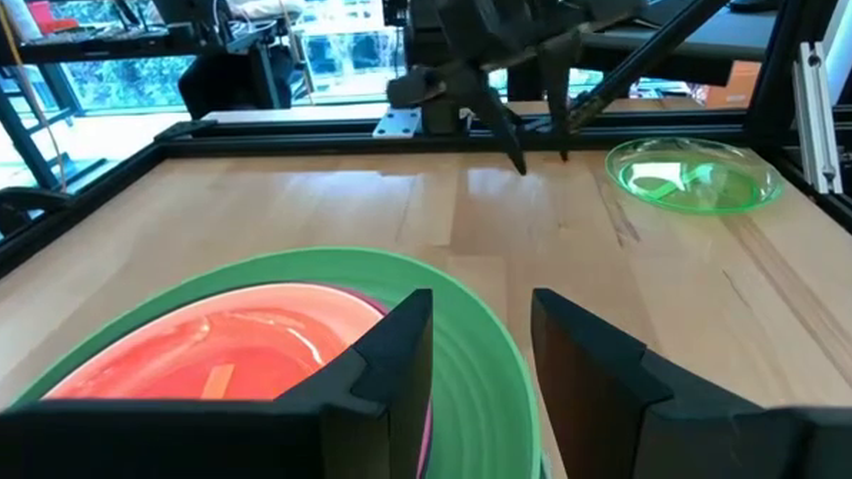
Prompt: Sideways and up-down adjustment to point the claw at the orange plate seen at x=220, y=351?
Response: Left: 4.6 inches, down: 3.2 inches.

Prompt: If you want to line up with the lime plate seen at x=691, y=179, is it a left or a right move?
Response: Right.

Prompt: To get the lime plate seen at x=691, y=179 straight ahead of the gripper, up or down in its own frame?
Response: Down.

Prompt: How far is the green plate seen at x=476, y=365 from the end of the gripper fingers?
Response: Roughly 5.8 inches.

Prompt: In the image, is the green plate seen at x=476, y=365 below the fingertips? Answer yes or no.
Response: Yes.

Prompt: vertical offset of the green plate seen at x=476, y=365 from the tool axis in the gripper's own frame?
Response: Down: 3.9 inches.

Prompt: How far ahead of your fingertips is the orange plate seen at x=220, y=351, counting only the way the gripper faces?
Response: Roughly 3.8 inches.

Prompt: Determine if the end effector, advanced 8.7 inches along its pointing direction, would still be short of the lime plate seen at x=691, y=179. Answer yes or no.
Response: Yes.

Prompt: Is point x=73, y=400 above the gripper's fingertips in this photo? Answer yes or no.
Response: No.

